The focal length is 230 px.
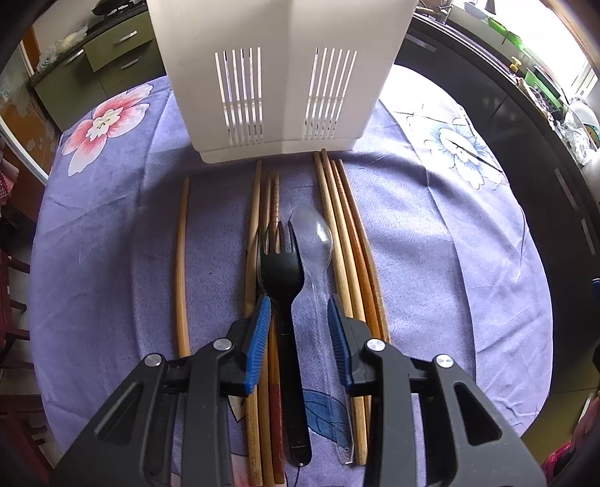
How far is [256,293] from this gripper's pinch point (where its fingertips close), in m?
0.03

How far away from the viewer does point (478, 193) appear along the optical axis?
0.628 feet

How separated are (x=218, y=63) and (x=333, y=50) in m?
0.06

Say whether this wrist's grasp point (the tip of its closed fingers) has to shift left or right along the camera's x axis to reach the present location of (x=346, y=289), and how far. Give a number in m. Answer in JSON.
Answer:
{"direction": "right", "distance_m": 0.031}

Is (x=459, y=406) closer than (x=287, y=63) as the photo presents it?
Yes

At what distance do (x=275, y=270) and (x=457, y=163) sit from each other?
233 mm

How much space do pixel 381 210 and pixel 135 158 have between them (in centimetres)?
22.9

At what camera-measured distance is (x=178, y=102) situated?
0.11 meters

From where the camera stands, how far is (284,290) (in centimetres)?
13.2

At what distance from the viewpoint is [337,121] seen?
15.1cm

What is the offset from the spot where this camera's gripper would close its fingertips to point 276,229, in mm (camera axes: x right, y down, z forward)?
(-14, -45, 21)

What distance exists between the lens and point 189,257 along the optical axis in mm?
144

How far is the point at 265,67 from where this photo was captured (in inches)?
3.89

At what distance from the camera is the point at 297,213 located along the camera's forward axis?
0.16 metres

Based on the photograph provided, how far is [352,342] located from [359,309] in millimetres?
59

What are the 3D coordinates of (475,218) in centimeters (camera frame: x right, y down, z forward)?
(17.6, -2.6, 17.8)

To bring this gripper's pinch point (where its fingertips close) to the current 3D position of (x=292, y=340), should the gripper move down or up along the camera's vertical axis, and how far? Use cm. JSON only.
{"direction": "down", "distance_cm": 2.1}

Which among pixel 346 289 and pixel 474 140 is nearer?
pixel 346 289

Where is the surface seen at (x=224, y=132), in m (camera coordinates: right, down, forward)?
(-0.051, -0.079, 0.142)

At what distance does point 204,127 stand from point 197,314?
12.4cm

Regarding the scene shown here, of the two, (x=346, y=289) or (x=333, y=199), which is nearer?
(x=346, y=289)

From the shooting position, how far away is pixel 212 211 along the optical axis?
15.7cm

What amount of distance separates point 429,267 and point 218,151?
0.608 feet

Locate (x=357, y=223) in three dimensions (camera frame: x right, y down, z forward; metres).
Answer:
(0.042, -0.016, 0.161)

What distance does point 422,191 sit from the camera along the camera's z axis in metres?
0.18

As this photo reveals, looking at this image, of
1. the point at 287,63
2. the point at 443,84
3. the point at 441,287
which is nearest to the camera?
the point at 287,63

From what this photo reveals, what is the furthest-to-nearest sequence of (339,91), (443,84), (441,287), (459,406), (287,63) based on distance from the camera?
1. (443,84)
2. (441,287)
3. (339,91)
4. (287,63)
5. (459,406)
